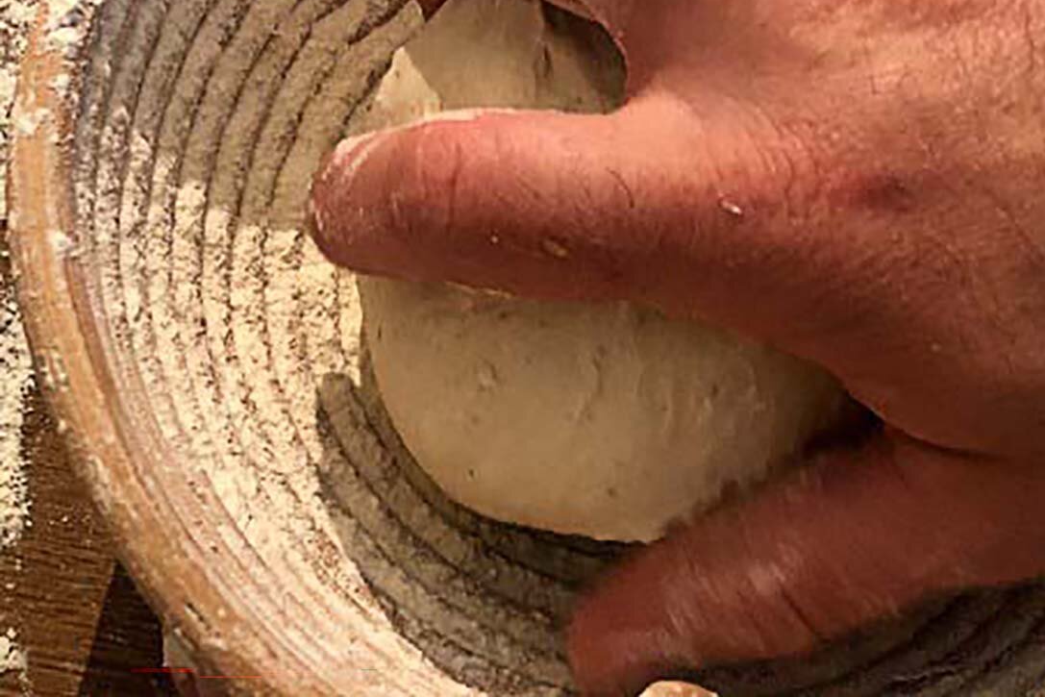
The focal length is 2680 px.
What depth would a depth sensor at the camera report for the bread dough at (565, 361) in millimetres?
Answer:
approx. 468 mm
